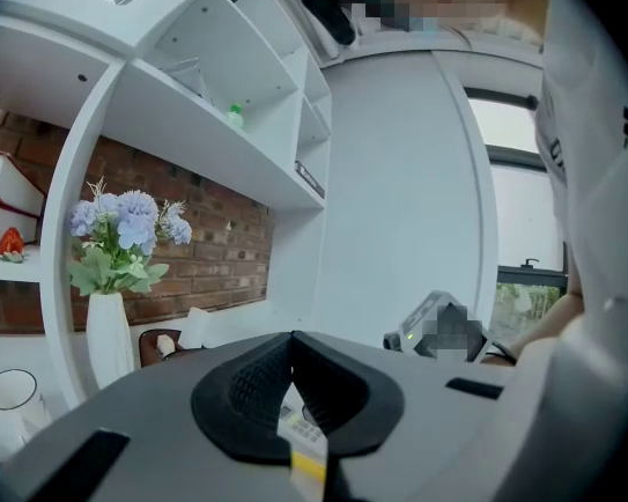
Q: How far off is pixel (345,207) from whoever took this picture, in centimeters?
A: Somewhere near 67.9 centimeters.
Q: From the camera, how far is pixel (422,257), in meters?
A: Roughly 0.581 meters.
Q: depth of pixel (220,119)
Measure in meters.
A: About 0.215 meters.
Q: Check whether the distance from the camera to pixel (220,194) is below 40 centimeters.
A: no
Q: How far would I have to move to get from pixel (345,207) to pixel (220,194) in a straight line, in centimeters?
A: Best guess: 47.7 centimeters.
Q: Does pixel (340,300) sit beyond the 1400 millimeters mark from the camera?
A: no
